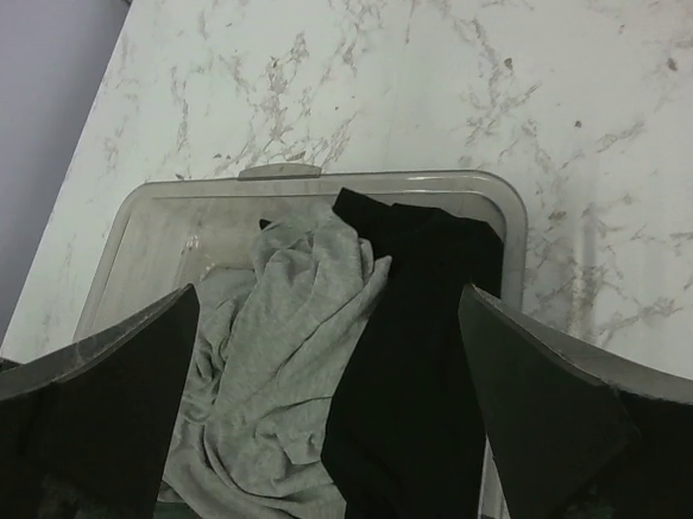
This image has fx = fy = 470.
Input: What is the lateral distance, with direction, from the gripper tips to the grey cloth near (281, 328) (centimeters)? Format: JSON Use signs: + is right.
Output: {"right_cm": -3.8}
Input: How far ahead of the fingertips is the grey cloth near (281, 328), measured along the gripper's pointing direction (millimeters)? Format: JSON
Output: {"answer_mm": 100}
